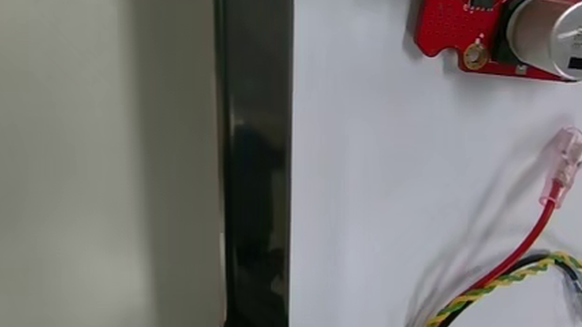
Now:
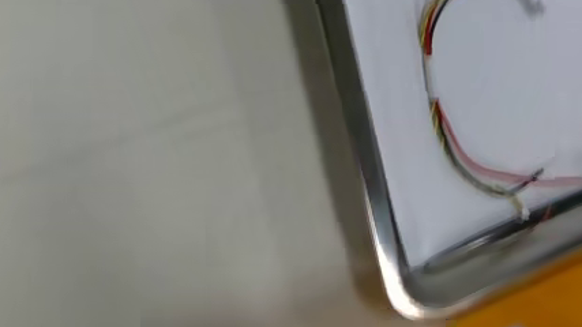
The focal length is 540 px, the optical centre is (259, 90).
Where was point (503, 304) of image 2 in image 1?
out of view
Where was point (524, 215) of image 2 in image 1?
out of view
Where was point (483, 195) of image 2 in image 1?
out of view
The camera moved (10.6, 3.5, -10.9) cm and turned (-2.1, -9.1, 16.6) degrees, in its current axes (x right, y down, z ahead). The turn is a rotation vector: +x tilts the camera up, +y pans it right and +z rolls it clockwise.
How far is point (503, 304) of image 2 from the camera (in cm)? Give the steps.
In image 1: out of view, so can't triangulate
Depth: about 31.5 cm
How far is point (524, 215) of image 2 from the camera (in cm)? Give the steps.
In image 1: out of view, so can't triangulate
Depth: about 31.8 cm
